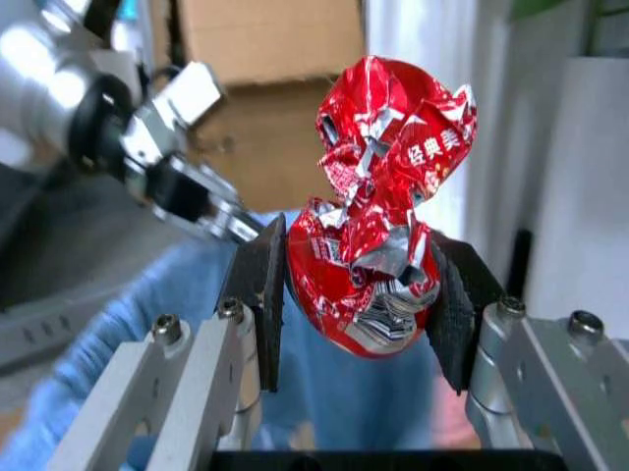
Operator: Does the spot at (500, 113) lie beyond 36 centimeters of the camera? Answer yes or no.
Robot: yes
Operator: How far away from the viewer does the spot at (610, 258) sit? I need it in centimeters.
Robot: around 29.8 centimeters
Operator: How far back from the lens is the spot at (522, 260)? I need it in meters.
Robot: around 0.756 meters
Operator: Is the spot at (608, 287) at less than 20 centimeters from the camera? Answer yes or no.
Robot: no
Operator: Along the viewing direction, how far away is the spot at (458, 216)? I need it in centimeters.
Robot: around 54.8 centimeters
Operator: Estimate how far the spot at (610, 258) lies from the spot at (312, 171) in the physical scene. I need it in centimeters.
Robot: around 51.1 centimeters
